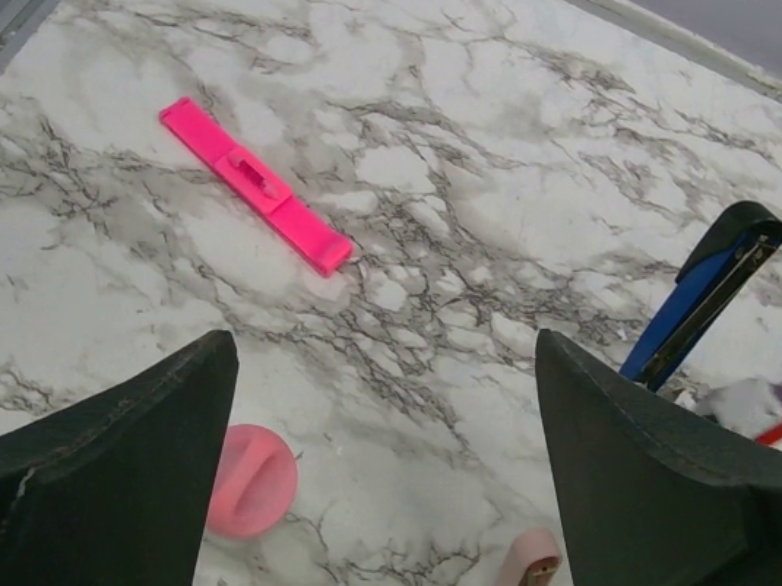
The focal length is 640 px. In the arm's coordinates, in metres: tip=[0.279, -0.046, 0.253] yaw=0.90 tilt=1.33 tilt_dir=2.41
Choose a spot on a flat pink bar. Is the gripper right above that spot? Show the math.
Flat pink bar: at (256, 186)
Spot straight below the gripper: (288, 478)
Error right in the image ≈ -0.036 m
Error up in the image ≈ 0.179 m
Image right, in the arm's axes = (cos(yaw), sin(yaw)) = (cos(0.90), sin(0.90)) = (0.622, 0.783)
Image up, in the arm's axes = (-sin(yaw), cos(yaw)) = (-0.783, 0.622)
Move = error right × image right + error up × image up = -0.036 × (0.622, 0.783) + 0.179 × (-0.783, 0.622) = (-0.163, 0.083) m
New position = tip + move = (0.279, -0.046) + (-0.163, 0.083) = (0.116, 0.037) m
Distance to move = √((-0.163)² + 0.083²) = 0.183 m
Lined up (within 0.02 m)? 0.183 ≥ 0.02, so no
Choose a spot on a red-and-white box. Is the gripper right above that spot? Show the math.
Red-and-white box: at (754, 408)
Spot straight below the gripper: (288, 478)
Error right in the image ≈ 0.147 m
Error up in the image ≈ 0.003 m
Image right, in the arm's axes = (cos(yaw), sin(yaw)) = (cos(0.90), sin(0.90)) = (0.622, 0.783)
Image up, in the arm's axes = (-sin(yaw), cos(yaw)) = (-0.783, 0.622)
Move = error right × image right + error up × image up = 0.147 × (0.622, 0.783) + 0.003 × (-0.783, 0.622) = (0.089, 0.117) m
New position = tip + move = (0.279, -0.046) + (0.089, 0.117) = (0.368, 0.071) m
Distance to move = √(0.089² + 0.117²) = 0.147 m
Lined up (within 0.02 m)? 0.147 ≥ 0.02, so no
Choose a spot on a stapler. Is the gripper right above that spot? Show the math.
Stapler: at (702, 293)
Spot straight below the gripper: (288, 478)
Error right in the image ≈ 0.210 m
Error up in the image ≈ 0.090 m
Image right, in the arm's axes = (cos(yaw), sin(yaw)) = (cos(0.90), sin(0.90)) = (0.622, 0.783)
Image up, in the arm's axes = (-sin(yaw), cos(yaw)) = (-0.783, 0.622)
Move = error right × image right + error up × image up = 0.210 × (0.622, 0.783) + 0.090 × (-0.783, 0.622) = (0.060, 0.220) m
New position = tip + move = (0.279, -0.046) + (0.060, 0.220) = (0.339, 0.174) m
Distance to move = √(0.060² + 0.220²) = 0.228 m
Lined up (within 0.02 m)? 0.228 ≥ 0.02, so no
